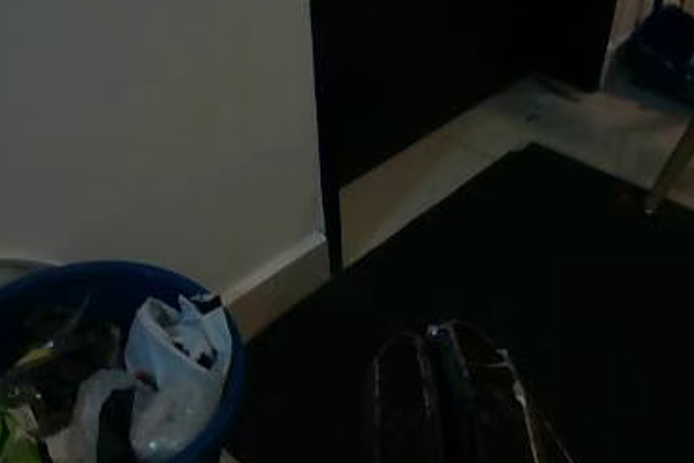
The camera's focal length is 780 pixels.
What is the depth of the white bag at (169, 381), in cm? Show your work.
True span ≈ 9.0 cm
Edges: (139, 381), (226, 381)
Span in the image = 226 − 139 = 87 px
Depth = focal length × true span ÷ span in the image = 780 × 9.0 ÷ 87 = 80.7 cm
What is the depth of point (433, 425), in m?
0.08
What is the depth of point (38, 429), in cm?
71.4
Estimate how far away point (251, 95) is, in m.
0.95
